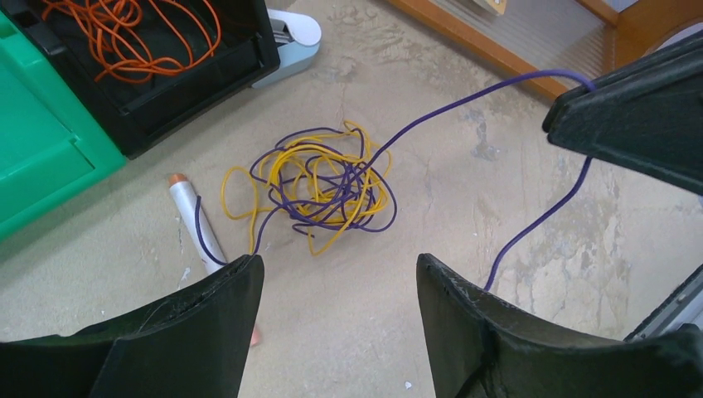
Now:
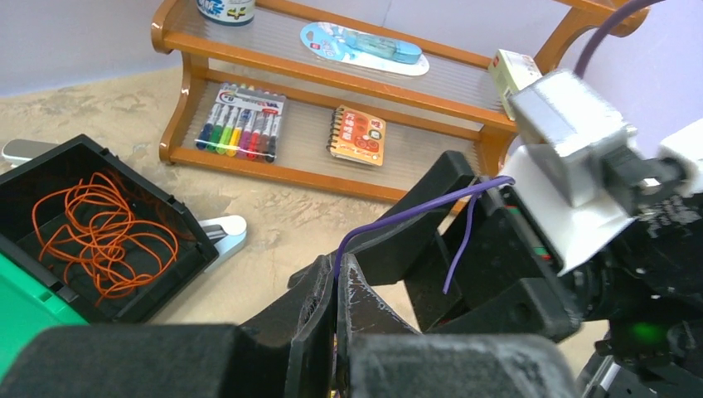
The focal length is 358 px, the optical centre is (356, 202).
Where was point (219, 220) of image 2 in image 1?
[287, 17]
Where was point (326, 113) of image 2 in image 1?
out of view
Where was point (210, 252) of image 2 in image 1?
[269, 57]
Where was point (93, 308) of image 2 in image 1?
[90, 80]
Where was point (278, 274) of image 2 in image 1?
[346, 120]
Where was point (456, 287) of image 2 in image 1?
moved
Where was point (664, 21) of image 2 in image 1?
out of view
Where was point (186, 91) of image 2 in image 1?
out of view
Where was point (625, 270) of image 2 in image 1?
moved
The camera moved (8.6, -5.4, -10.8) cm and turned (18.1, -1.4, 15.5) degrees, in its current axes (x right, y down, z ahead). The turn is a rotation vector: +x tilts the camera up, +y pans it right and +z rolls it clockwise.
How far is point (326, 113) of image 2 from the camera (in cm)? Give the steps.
In image 1: out of view, so can't triangulate
Estimated depth ≈ 58.1 cm
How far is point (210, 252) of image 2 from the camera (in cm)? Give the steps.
In image 1: (269, 57)
Lens distortion: small
With the camera's turn undone = (269, 57) rotated by (-18.1, 1.4, -15.5) degrees = (265, 201)
Shift in x = 265 - 210 = 55 px
Pixels from centre = 265 - 356 = -91 px
Depth = (focal length * move right - pixels from centre * move ahead) / shift = (358 * 8.6 - (-91) * (-10.8)) / 55 = (3078.8 - 982.8) / 55 = 2096 / 55 = 38.1 cm
